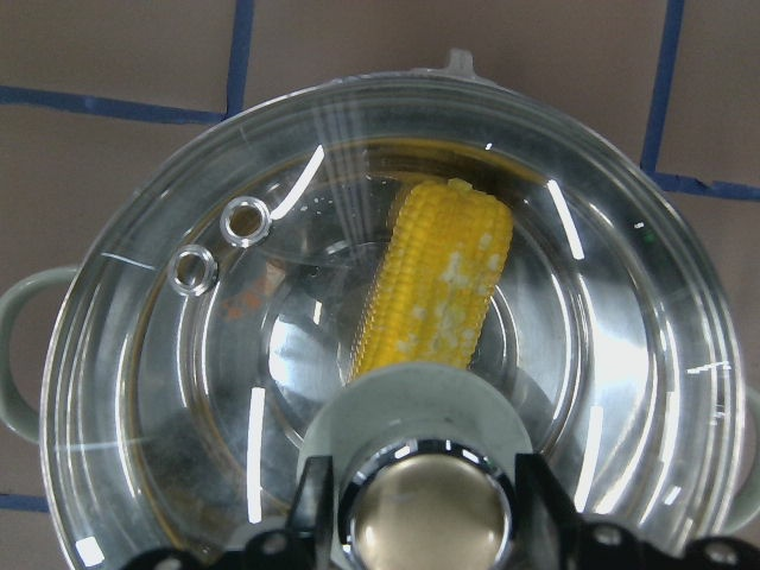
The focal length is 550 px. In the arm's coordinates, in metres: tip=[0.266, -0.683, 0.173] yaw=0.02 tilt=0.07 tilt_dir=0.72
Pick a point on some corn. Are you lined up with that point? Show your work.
Corn: pixel (444, 260)
Where the gripper would land: (423, 483)
Error right in the picture ≈ 0.019 m
Error up in the picture ≈ 0.063 m
Picture right, in the arm's axes = (cos(yaw), sin(yaw)) = (cos(0.02), sin(0.02)) = (1.000, 0.020)
Picture up, in the arm's axes = (-sin(yaw), cos(yaw)) = (-0.020, 1.000)
Move = error right * picture right + error up * picture up = 0.019 * (1.000, 0.020) + 0.063 * (-0.020, 1.000) = (0.018, 0.063) m
New position = tip + move = (0.266, -0.683) + (0.018, 0.063) = (0.284, -0.620) m
Length of the move = sqrt(0.018^2 + 0.063^2) = 0.066 m
Lined up (within 0.02 m)? 0.066 >= 0.02, so no
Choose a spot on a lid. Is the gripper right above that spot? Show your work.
Lid: pixel (209, 321)
Where the gripper would land: (423, 483)
Error right in the picture ≈ -0.082 m
Error up in the picture ≈ 0.038 m
Picture right, in the arm's axes = (cos(yaw), sin(yaw)) = (cos(0.02), sin(0.02)) = (1.000, 0.020)
Picture up, in the arm's axes = (-sin(yaw), cos(yaw)) = (-0.020, 1.000)
Move = error right * picture right + error up * picture up = -0.082 * (1.000, 0.020) + 0.038 * (-0.020, 1.000) = (-0.083, 0.036) m
New position = tip + move = (0.266, -0.683) + (-0.083, 0.036) = (0.183, -0.647) m
Length of the move = sqrt((-0.083)^2 + 0.036^2) = 0.090 m
Lined up (within 0.02 m)? 0.090 >= 0.02, so no
